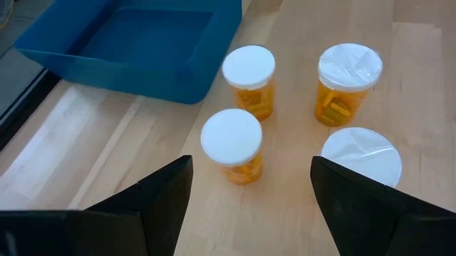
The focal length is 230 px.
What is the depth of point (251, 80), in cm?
19.1
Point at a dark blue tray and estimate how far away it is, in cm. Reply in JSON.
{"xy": [143, 47], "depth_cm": 34.4}
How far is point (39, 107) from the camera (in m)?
0.323
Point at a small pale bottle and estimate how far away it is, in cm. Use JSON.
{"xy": [249, 62], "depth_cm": 20.0}
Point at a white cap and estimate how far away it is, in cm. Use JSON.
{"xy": [357, 148], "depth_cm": 14.4}
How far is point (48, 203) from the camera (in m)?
0.244
